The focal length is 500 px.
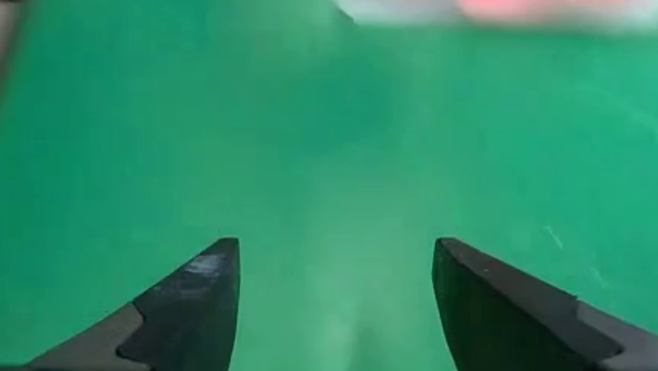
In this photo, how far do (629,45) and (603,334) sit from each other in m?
0.236

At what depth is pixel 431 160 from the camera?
0.247m

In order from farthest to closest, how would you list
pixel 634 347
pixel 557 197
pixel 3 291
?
1. pixel 3 291
2. pixel 557 197
3. pixel 634 347

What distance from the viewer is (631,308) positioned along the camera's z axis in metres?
0.209

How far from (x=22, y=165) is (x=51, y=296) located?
87 millimetres

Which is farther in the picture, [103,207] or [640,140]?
[103,207]

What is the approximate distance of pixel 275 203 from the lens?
0.250 meters

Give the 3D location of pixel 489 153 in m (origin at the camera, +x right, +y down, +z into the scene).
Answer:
(0.077, -0.016, 0.244)

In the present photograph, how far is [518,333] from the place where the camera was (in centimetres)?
7.7

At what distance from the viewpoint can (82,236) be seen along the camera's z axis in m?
0.260

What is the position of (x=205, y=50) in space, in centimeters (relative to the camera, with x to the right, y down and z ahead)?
(-7.5, -8.2, 29.7)

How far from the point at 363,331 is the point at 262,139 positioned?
0.367ft

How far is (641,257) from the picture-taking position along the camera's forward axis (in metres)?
0.216

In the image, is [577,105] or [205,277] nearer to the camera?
[205,277]

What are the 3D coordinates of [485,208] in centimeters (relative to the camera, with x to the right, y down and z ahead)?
(7.1, 1.1, 23.4)

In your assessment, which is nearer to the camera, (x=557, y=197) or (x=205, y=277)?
(x=205, y=277)

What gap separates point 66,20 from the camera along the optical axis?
12.86 inches

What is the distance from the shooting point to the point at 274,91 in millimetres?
277

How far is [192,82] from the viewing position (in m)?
0.288

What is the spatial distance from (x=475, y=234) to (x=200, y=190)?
0.139m

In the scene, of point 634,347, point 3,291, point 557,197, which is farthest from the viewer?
point 3,291

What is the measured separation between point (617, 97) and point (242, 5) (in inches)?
8.39

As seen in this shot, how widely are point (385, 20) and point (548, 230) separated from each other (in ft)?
0.466
